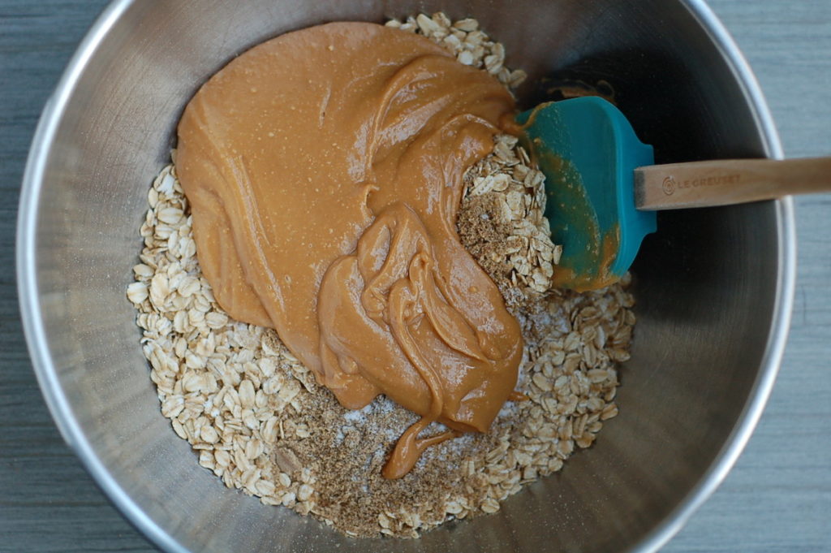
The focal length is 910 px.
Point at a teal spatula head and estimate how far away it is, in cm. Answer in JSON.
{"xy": [588, 186], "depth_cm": 28.1}
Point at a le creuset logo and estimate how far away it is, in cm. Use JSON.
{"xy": [697, 182], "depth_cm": 25.3}
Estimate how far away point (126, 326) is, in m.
0.289
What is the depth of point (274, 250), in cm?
28.7
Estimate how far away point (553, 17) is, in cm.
29.2
